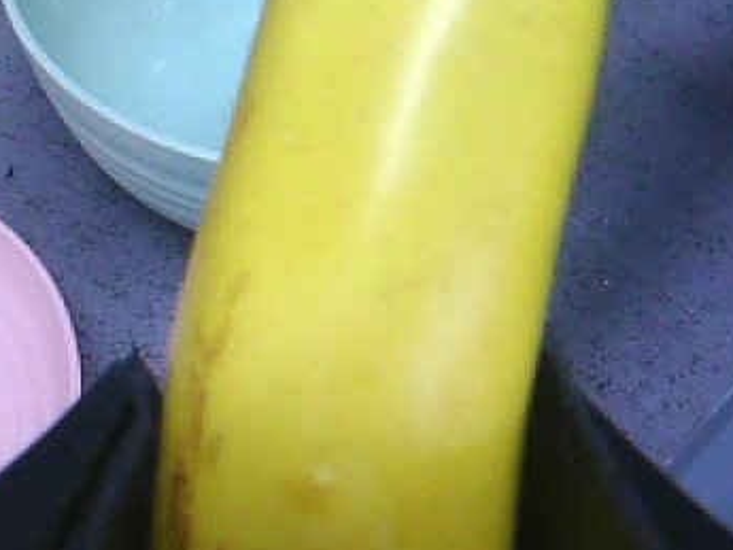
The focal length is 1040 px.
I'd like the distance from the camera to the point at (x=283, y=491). 9.9 centimetres
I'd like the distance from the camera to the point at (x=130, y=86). 39.6 centimetres
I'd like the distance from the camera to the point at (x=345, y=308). 10.1 centimetres
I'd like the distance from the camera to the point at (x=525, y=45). 10.5 centimetres
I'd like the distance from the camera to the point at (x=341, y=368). 10.0 centimetres
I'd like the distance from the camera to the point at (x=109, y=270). 37.3 centimetres
